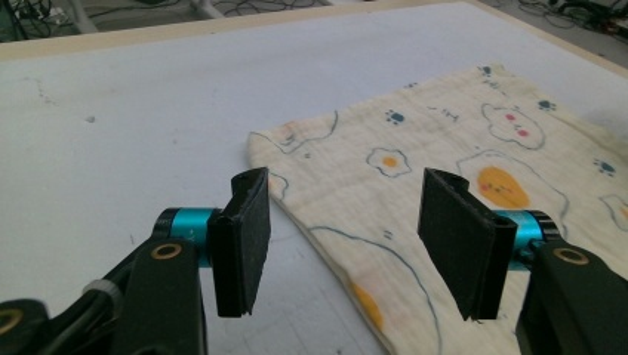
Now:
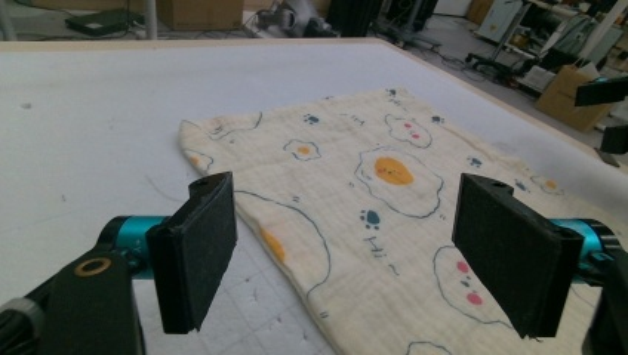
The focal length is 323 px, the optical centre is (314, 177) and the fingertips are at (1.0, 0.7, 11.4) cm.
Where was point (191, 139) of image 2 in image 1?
[261, 155]
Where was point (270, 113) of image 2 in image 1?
[346, 111]
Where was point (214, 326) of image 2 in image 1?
out of view
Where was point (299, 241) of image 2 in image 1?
[398, 298]
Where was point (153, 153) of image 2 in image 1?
[221, 175]
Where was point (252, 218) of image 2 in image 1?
[340, 266]
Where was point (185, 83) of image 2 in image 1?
[250, 78]
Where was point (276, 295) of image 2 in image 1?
out of view
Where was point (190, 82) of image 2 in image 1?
[254, 75]
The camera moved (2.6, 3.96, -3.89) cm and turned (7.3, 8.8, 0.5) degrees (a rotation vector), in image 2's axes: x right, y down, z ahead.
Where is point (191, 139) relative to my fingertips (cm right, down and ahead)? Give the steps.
Match in image 1: (261, 155)
Lens distortion: small
Corrected for the turn = (261, 155) rotated by (-7.3, -8.8, -0.5) degrees = (208, 197)
Parallax in y = 197 − 139 = 58 px
Pixels from centre = 197 − 177 = 20 px
Depth = (focal length × move down − pixels from centre × move ahead) / parallax = (323 × 3.96 − 20 × (-3.89)) / 58 = (1279.08 − (-77.8)) / 58 = 1356.88 / 58 = 23.4 cm
Right of the camera = (x − centre x) × depth / focal length = (191 − 314) × 23.4 / 323 = -8.9 cm
Down from the camera = (y − centre y) × depth / focal length = (139 − 177) × 23.4 / 323 = -2.8 cm
From the fingertips = (right, down, depth) − fingertips = (-8.9, -2.8, 23.4) − (1.0, 0.7, 11.4) = (-9.9, -3.5, 12.0) cm
Between the fingers? no
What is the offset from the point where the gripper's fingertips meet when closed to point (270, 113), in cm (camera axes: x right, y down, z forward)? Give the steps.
Match in image 1: (346, 111)
Lens distortion: small
Corrected for the turn = (346, 111) rotated by (-7.3, -8.8, -0.5) degrees = (296, 153)
Parallax in y = 153 − 113 = 40 px
Pixels from centre = 153 − 177 = -24 px
Depth = (focal length × move down − pixels from centre × move ahead) / parallax = (323 × 3.96 − (-24) × (-3.89)) / 40 = (1279.08 − 93.36) / 40 = 1185.72 / 40 = 29.6 cm
Right of the camera = (x − centre x) × depth / focal length = (270 − 314) × 29.6 / 323 = -4.0 cm
Down from the camera = (y − centre y) × depth / focal length = (113 − 177) × 29.6 / 323 = -5.9 cm
From the fingertips = (right, down, depth) − fingertips = (-4.0, -5.9, 29.6) − (1.0, 0.7, 11.4) = (-5.0, -6.6, 18.2) cm
Between the fingers? no
